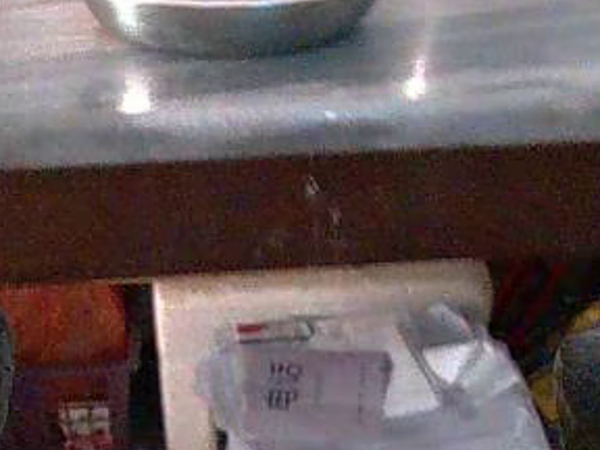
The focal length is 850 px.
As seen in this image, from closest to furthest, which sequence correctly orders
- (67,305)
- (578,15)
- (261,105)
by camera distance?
(261,105), (578,15), (67,305)

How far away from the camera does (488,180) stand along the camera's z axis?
35.0 centimetres

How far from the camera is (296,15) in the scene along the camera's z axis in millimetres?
346

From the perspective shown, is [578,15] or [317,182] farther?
[578,15]

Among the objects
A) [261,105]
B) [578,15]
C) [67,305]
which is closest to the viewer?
[261,105]

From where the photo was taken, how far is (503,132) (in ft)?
1.100

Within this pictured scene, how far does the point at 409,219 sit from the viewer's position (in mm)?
360

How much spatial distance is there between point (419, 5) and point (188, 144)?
0.167 m

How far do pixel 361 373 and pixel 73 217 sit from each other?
0.556 metres

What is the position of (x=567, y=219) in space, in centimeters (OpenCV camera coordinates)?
(11.4, -0.2, 37.3)

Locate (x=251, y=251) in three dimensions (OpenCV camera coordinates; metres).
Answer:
(-0.021, 0.011, 0.357)

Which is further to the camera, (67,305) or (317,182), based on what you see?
(67,305)

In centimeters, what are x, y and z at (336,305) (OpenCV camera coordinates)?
(3.8, 8.8, 91.4)

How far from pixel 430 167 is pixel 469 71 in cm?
4.7

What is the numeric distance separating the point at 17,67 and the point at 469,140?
0.187 meters

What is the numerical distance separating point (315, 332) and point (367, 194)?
0.556 meters

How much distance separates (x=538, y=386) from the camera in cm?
97.4

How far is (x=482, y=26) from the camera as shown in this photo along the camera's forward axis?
40.2cm

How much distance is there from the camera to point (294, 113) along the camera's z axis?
32.3cm

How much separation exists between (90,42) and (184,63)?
1.97 inches

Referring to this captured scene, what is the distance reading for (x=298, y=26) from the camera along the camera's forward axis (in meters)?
0.352

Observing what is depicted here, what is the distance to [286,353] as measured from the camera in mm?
865
